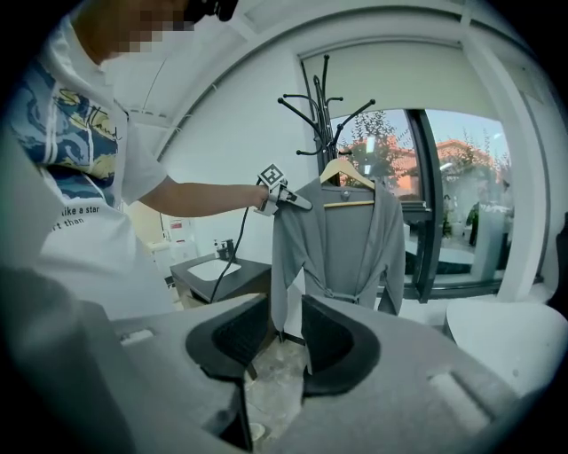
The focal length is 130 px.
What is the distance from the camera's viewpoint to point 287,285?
47.3 centimetres

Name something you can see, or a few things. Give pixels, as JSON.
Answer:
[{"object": "coat rack", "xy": [321, 97]}]

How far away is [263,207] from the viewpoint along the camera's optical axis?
416 mm

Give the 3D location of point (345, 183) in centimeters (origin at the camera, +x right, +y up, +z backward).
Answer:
(20.7, 14.6, -42.4)

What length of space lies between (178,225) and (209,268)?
3.016 feet

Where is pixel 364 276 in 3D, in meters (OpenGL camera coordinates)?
(0.284, -0.178, -0.424)

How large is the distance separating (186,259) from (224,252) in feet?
2.61

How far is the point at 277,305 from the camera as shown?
45.8cm

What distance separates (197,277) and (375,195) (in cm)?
102.8

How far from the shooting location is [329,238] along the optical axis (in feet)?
1.44

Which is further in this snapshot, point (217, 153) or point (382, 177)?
point (217, 153)

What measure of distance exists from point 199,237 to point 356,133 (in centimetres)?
183.2

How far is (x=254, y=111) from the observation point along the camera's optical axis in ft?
2.75

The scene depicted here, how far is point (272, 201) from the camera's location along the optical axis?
1.336ft

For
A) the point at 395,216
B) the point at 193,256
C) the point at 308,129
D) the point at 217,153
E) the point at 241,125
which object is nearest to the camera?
the point at 395,216

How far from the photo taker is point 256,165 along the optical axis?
889 millimetres

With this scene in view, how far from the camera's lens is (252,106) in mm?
843

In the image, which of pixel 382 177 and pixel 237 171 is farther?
pixel 237 171
